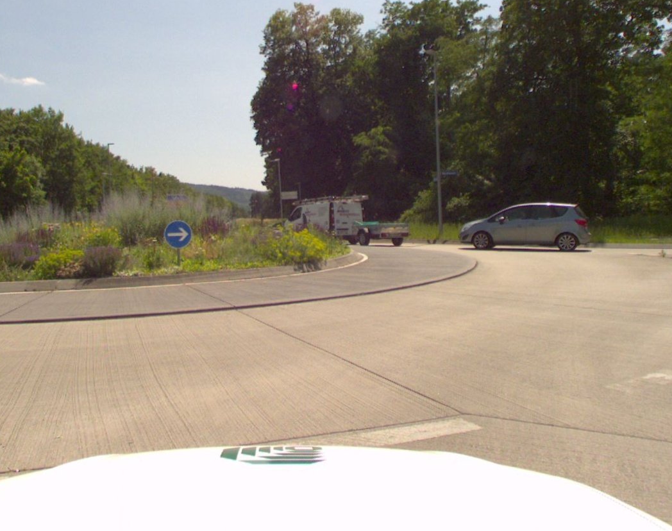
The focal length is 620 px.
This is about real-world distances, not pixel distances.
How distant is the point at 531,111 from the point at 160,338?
110 ft

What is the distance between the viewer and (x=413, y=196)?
51887mm

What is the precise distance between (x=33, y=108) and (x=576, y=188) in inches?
2461

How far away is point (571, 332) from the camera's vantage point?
24.8ft

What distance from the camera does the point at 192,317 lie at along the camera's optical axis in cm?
857

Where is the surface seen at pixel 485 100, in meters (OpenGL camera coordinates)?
(8.84, 9.95, -38.35)

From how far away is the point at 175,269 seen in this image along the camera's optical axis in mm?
12608

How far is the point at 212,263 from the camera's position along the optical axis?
42.4 feet

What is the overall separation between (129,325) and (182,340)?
48.0 inches

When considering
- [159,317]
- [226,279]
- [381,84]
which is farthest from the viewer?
[381,84]

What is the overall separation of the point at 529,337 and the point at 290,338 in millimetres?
2679

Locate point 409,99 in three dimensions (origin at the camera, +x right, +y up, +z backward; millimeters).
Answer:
(6711, 15684, -59271)

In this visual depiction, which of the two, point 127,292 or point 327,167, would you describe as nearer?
point 127,292

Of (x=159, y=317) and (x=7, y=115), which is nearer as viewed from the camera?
(x=159, y=317)

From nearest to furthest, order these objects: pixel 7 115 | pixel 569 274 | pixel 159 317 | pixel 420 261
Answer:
pixel 159 317
pixel 569 274
pixel 420 261
pixel 7 115

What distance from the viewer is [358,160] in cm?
5358

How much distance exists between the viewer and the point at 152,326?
7.91 meters

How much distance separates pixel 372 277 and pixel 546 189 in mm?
27667

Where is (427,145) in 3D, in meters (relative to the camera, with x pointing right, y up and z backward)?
(7.93, 10.67, -56.51)

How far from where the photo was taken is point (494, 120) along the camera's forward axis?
39.1 metres

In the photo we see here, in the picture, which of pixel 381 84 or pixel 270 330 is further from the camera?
pixel 381 84

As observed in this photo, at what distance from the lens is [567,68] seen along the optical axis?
35859 mm

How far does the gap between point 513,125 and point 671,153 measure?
9.18m
